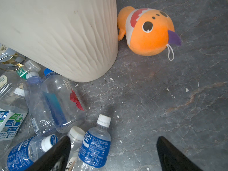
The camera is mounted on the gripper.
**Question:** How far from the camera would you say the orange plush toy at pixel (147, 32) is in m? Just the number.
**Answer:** 0.21

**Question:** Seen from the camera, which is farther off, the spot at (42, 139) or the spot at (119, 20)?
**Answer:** spot at (119, 20)

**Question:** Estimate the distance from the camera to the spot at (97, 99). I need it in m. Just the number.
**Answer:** 0.28

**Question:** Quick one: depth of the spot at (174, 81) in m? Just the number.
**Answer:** 0.26

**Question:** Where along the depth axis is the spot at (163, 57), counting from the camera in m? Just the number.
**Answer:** 0.29

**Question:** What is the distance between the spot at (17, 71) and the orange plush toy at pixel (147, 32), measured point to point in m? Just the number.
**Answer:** 0.38

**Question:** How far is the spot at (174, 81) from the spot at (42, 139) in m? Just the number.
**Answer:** 0.36

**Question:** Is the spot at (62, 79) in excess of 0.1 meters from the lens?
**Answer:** Yes.

